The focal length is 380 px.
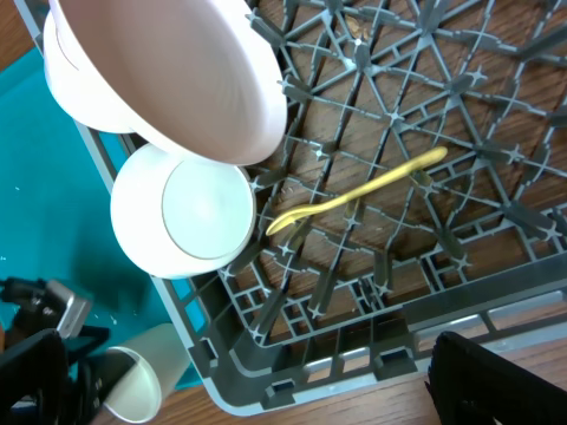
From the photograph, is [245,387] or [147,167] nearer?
[147,167]

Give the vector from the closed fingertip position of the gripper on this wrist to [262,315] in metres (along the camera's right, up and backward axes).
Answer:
(-0.009, -0.053, -0.229)

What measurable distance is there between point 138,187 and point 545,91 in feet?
1.016

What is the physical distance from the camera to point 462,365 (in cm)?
8.6

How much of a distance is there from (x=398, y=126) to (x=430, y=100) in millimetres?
30

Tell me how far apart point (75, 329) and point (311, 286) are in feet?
0.721

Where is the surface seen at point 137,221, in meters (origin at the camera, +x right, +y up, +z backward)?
(-0.104, -0.006, -0.265)

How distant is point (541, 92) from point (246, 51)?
226 millimetres

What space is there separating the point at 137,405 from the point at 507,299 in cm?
32.0

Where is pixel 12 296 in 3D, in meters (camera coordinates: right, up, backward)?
(-0.238, -0.074, -0.313)

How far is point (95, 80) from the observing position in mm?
176

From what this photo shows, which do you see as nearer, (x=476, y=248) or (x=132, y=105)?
(x=132, y=105)

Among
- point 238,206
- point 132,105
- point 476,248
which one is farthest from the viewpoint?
point 476,248

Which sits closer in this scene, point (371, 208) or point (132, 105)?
point (132, 105)

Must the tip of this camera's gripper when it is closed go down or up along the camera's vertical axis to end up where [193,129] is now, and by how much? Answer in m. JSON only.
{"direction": "up", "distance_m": 0.085}

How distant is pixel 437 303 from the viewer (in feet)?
1.067

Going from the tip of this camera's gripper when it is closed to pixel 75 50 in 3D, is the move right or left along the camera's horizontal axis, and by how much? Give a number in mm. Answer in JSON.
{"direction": "left", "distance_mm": 89}

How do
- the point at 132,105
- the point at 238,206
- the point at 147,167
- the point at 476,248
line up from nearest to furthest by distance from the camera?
the point at 132,105
the point at 147,167
the point at 238,206
the point at 476,248

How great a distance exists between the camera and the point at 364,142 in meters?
0.341

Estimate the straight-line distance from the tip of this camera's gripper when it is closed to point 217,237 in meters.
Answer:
0.200

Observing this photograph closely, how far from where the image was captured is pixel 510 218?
30.8 centimetres

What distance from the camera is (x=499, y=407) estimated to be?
7.5cm

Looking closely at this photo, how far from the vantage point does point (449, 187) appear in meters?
0.326

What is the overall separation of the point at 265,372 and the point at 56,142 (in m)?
0.338

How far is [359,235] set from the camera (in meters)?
0.357

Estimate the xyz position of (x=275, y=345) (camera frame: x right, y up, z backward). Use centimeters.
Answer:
(-0.9, -13.3, -38.6)

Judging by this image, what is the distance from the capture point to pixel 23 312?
310mm
